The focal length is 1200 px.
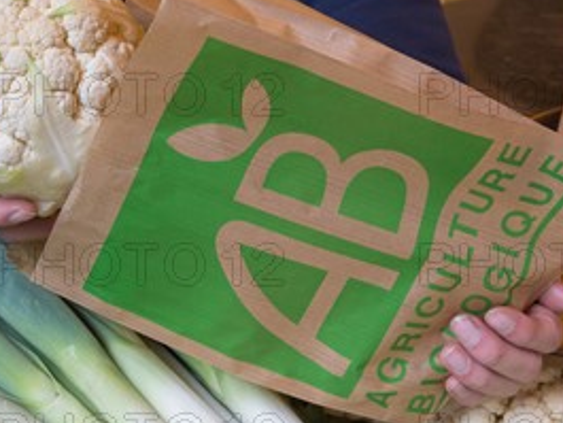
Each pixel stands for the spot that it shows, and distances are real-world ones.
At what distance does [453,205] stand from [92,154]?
0.82 feet

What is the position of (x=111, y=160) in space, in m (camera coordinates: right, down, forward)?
(-0.11, -0.03, 0.79)

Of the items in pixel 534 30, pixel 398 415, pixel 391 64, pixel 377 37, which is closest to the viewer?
pixel 391 64

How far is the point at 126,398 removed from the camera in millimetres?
923

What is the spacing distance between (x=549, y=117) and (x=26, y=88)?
69cm

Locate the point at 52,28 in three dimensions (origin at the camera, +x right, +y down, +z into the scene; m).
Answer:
(-0.16, -0.13, 0.81)

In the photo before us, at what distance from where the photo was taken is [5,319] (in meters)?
0.93

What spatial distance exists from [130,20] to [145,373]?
10.9 inches

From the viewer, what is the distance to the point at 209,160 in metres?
0.79

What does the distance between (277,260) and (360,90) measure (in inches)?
5.7

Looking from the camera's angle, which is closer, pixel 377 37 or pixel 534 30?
pixel 377 37

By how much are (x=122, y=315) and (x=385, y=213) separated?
8.1 inches

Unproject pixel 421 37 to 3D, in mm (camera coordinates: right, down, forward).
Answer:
(138, -172, 1181)

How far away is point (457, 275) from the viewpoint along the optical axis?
862mm

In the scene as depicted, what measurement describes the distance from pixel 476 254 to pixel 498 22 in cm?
96

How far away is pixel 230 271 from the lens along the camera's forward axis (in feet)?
2.78

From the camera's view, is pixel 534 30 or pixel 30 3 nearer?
pixel 30 3

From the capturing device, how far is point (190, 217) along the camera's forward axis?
82cm

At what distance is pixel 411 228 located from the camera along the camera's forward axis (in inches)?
33.0

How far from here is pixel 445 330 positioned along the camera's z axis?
2.97 ft

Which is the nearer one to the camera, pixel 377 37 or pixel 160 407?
pixel 160 407

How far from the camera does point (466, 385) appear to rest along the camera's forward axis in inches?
35.8

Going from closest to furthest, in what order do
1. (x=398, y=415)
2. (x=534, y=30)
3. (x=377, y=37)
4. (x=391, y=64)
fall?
(x=391, y=64), (x=398, y=415), (x=377, y=37), (x=534, y=30)
